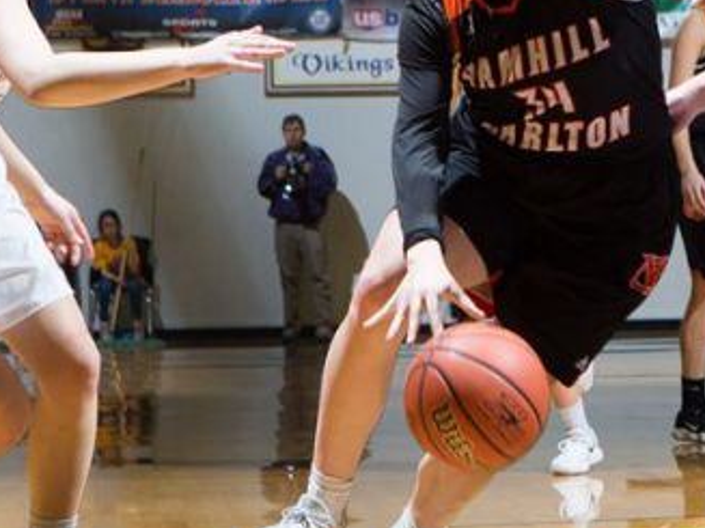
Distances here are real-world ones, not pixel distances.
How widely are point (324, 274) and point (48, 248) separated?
41.7 ft

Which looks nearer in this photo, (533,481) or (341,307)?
(533,481)

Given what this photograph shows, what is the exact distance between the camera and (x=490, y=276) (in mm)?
4321

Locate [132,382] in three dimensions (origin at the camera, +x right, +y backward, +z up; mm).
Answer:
(-1224, -12210, -661)

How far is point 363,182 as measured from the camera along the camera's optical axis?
1785cm

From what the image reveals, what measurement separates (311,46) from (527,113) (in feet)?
44.3

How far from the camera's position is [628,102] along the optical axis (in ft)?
13.8

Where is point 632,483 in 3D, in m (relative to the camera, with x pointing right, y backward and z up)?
(0.87, -6.73, -0.68)

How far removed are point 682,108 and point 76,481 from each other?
1.46m

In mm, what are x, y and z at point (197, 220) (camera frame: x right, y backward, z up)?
(-1270, -17909, 354)

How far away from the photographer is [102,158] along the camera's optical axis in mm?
17842

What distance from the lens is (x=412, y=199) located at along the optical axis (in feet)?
13.3

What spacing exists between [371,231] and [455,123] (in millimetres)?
13554

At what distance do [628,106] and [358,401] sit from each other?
81cm

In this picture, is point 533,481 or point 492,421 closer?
point 492,421

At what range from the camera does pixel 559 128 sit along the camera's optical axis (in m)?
4.21

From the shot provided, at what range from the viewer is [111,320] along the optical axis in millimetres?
16973

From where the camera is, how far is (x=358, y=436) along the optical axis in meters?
4.46

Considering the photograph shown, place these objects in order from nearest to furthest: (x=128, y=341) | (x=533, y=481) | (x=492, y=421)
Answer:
(x=492, y=421)
(x=533, y=481)
(x=128, y=341)

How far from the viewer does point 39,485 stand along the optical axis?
4.50 metres

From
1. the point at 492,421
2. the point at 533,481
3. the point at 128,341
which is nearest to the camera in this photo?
the point at 492,421

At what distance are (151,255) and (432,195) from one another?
45.4 feet

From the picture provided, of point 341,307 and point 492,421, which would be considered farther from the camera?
point 341,307
